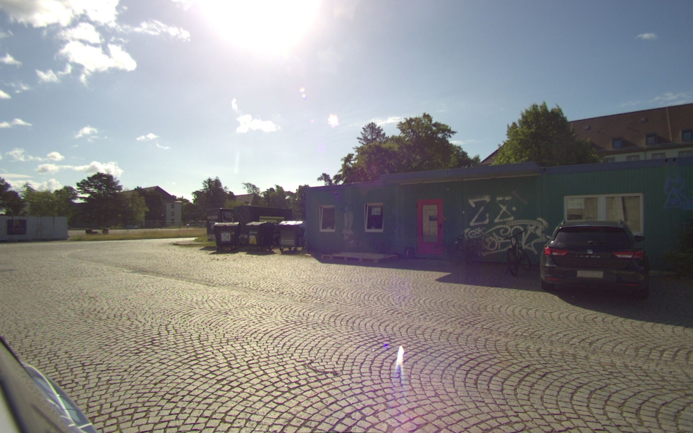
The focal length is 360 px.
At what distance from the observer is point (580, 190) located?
34.7 ft

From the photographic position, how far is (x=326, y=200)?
52.9 feet

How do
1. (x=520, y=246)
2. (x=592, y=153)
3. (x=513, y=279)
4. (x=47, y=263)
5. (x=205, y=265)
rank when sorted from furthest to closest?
(x=592, y=153) → (x=47, y=263) → (x=205, y=265) → (x=520, y=246) → (x=513, y=279)

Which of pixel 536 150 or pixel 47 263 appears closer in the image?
pixel 47 263

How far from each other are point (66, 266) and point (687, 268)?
19879mm

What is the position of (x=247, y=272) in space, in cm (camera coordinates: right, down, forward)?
(-298, 179, 1152)

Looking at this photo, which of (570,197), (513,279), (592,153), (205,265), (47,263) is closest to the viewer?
(513,279)

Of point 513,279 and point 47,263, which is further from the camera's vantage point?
point 47,263

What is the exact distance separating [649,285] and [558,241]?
3204 mm

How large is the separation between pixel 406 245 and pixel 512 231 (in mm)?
3798

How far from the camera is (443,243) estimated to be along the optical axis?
12.9 metres

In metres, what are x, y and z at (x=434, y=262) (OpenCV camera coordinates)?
(3.43, 1.69, 13.17)

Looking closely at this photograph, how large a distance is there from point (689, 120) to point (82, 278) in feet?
247

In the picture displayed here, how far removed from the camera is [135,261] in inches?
632

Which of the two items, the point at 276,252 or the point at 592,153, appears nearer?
the point at 276,252

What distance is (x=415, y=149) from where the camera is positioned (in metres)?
38.8

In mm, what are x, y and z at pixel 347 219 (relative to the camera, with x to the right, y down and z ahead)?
(271, 168, 15449)

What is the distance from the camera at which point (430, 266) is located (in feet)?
40.2

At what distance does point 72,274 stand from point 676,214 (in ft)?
57.2

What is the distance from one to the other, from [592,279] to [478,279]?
324 centimetres

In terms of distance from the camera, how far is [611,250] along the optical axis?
6139 millimetres

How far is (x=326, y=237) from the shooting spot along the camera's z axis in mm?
16107

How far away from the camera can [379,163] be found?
38.4m
